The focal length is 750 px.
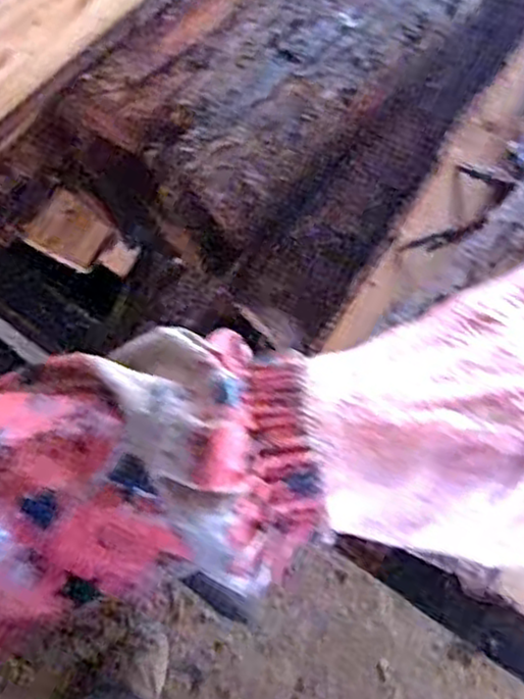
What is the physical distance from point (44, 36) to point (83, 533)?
0.321 meters

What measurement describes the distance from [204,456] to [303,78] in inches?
11.06

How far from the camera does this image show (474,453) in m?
0.249

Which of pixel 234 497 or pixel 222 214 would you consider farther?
pixel 222 214

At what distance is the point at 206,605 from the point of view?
1.359 metres

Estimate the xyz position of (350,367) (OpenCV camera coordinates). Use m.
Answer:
(0.032, 0.006, 0.276)

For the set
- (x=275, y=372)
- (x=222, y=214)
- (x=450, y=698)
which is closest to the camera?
(x=275, y=372)

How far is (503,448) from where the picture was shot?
248mm

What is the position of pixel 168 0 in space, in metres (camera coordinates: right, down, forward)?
(-0.062, -0.234, 0.477)

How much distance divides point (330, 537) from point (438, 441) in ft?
0.161

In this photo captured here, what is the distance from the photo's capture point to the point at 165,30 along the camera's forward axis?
1.504 feet

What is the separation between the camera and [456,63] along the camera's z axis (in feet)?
1.568

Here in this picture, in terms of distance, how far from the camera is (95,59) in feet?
1.476

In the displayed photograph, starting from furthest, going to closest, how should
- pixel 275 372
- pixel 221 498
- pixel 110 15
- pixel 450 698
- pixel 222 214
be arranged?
pixel 450 698, pixel 110 15, pixel 222 214, pixel 275 372, pixel 221 498

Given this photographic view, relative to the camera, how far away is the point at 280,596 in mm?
1367

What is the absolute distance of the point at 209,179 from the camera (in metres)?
0.408

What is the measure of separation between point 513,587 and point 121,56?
0.402 meters

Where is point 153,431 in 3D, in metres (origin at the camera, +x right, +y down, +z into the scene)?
(-0.035, 0.026, 0.244)

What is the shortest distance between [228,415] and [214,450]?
0.039 feet

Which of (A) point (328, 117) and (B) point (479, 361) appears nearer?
(B) point (479, 361)

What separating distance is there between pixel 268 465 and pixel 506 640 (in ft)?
1.086

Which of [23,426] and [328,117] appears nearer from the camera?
[23,426]

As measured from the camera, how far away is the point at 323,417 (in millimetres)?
255
